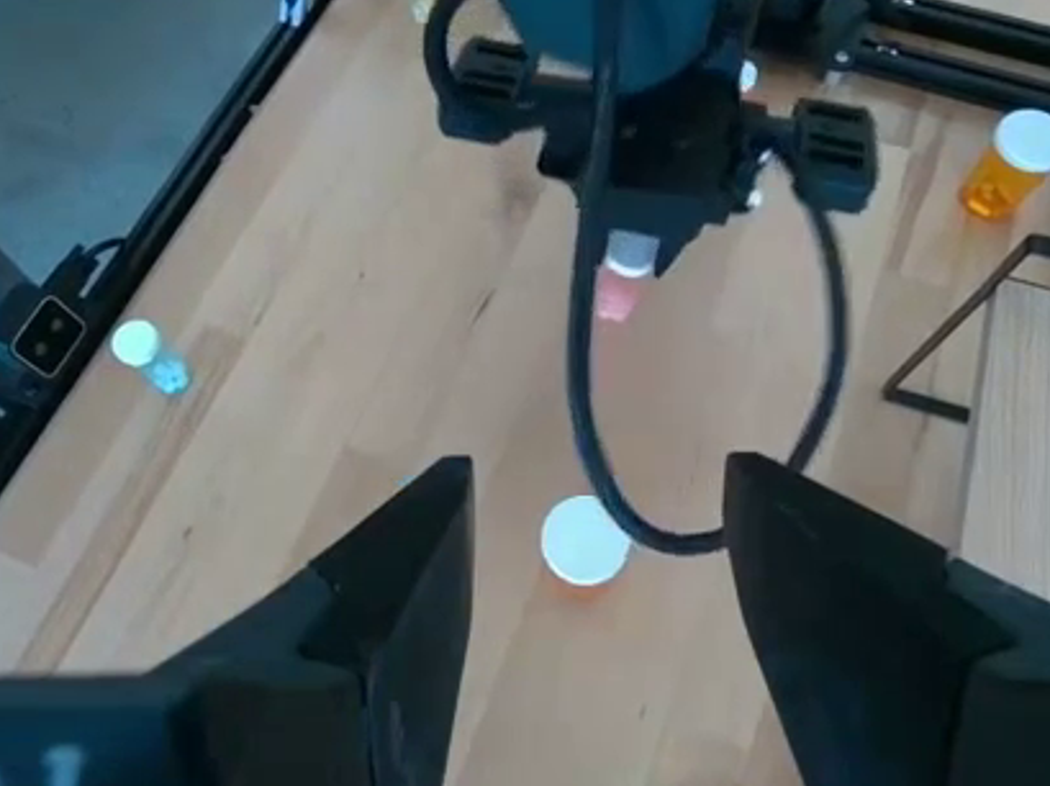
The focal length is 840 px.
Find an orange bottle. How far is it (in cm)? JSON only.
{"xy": [1030, 152], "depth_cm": 52.1}
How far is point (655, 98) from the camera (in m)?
0.294
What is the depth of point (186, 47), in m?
1.780
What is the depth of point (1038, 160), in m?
0.519
